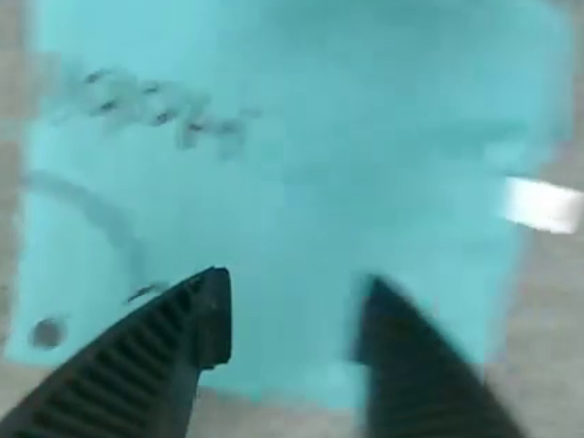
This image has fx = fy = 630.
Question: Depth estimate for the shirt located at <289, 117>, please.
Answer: The shirt located at <289, 117> sits about 20.6 cm away.

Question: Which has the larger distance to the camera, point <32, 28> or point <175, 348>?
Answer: Point <32, 28> is the farther one.

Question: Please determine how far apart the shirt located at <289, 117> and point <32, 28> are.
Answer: ~8.6 cm

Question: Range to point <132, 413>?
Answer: It's 9.3 cm away.

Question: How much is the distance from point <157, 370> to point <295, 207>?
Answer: Roughly 11.8 cm in a straight line.

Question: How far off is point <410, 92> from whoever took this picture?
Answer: Roughly 20.7 cm.

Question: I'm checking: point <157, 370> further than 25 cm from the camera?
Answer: No

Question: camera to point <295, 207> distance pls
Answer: The depth is 21.5 cm.

